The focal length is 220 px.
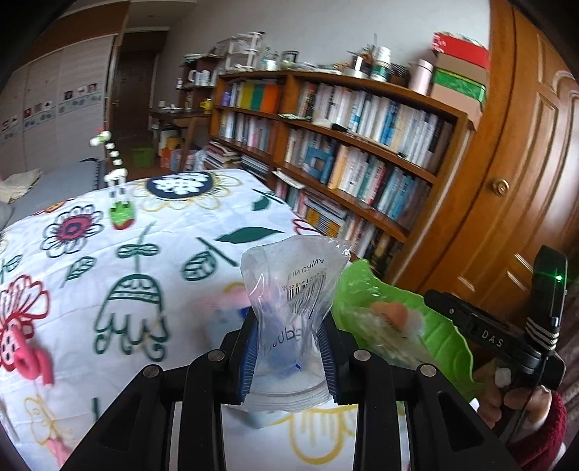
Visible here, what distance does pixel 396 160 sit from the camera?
2.233 feet

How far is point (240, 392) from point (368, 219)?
2.813 ft

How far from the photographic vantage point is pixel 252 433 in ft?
0.484

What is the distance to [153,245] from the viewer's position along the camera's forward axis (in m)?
0.280

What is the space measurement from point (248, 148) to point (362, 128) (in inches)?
29.56

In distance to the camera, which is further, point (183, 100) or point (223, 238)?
point (183, 100)

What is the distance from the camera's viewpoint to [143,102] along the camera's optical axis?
10.340 feet

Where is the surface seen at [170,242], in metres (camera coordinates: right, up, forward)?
(-0.177, 0.019, 0.294)

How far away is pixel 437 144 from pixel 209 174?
29.63 inches

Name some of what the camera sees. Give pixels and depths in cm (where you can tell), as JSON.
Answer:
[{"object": "green leaf-shaped tray", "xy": [445, 344], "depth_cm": 23.9}, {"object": "peach sponge", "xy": [389, 312]}, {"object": "clear plastic bag", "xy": [293, 301]}, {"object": "zebra-striped giraffe toy", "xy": [116, 181], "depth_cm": 24.8}, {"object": "floral bedsheet", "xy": [145, 254], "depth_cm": 26.4}]

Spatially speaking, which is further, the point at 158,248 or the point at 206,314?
the point at 158,248

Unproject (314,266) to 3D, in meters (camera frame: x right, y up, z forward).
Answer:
(0.013, -0.006, 0.121)

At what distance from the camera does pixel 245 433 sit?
0.145 metres

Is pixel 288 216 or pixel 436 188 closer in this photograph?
pixel 288 216

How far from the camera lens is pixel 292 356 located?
113 mm

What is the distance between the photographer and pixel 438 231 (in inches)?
32.52

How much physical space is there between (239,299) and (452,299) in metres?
0.234

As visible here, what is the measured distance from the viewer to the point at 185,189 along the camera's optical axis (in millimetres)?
411
